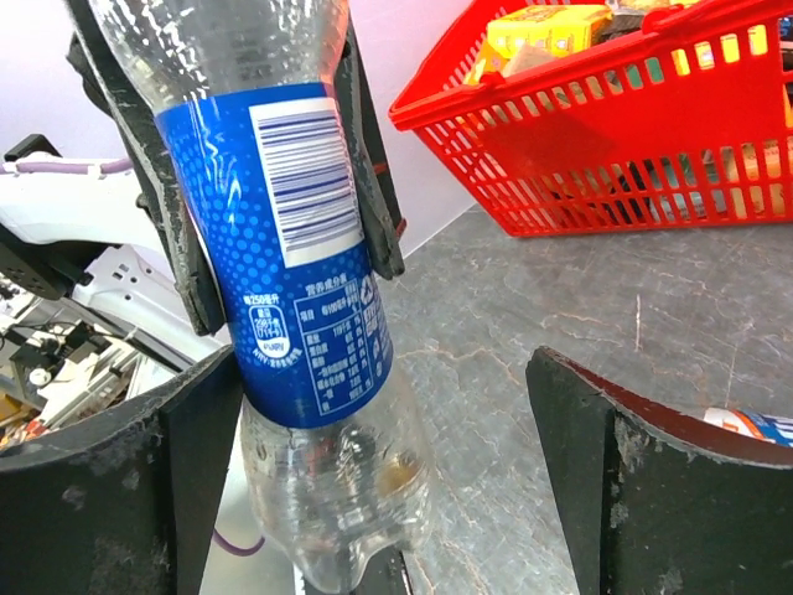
Based on the image, should the gripper go right or left to steer clear of the bottle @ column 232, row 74?
[A] left
[B] right
Answer: [B] right
Which side of the jaws is the blue label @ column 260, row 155 on in the picture, left or right?
[A] left
[B] right
Answer: [A] left
